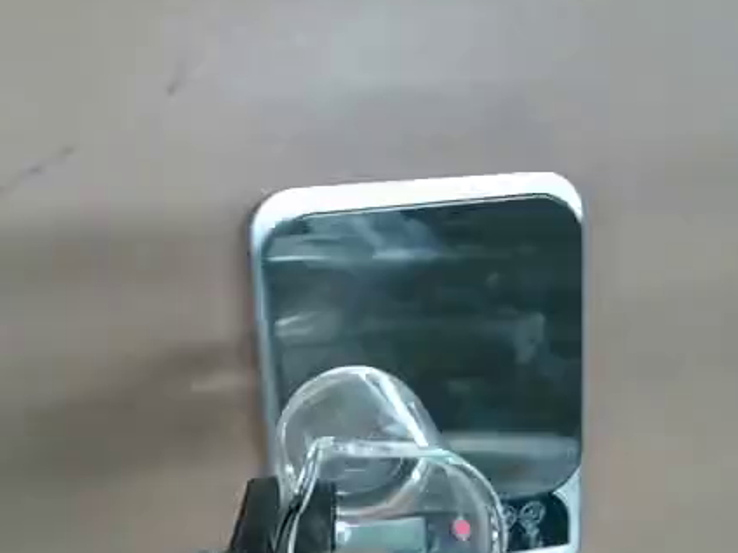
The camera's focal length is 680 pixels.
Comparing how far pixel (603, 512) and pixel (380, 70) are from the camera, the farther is pixel (603, 512).
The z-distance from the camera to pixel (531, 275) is 29.7 cm.
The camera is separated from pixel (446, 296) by 29.3 cm.
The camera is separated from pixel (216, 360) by 30.5 cm.
